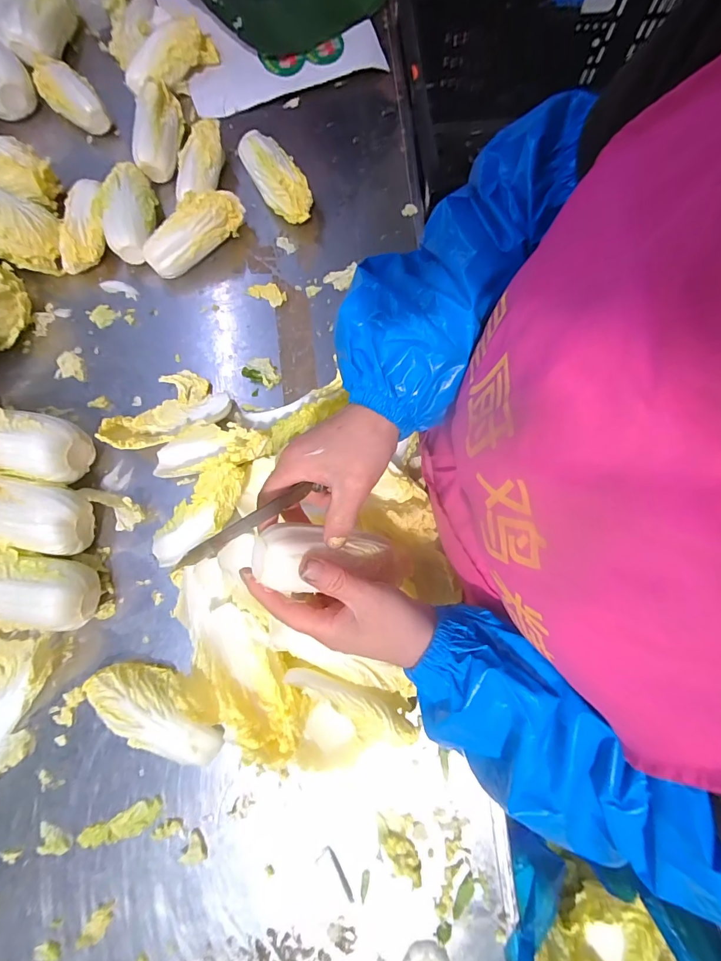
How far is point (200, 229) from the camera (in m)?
0.502
